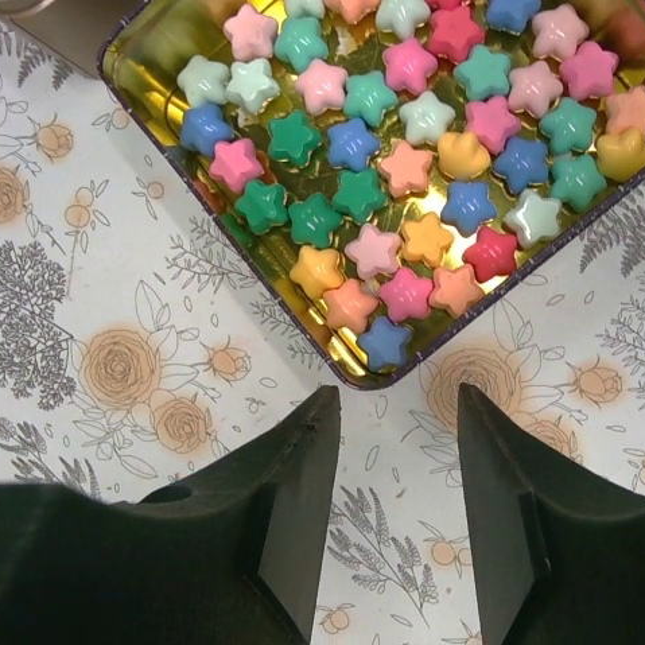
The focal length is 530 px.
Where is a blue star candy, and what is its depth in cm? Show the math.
Position in the image: (520, 164)
Edge pixels: (497, 174), (547, 151)
Size in pixels = √((547 − 497)² + (174 − 151)²) = 55 px
True size ≈ 2.3 cm
Depth = focal length × true size ÷ size in pixels = 530 × 2.3 ÷ 55 = 22.2 cm
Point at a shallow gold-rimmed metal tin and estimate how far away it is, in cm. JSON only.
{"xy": [155, 41], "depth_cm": 21.4}
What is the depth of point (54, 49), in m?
0.23
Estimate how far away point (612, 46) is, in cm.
22.2
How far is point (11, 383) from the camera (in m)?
0.26
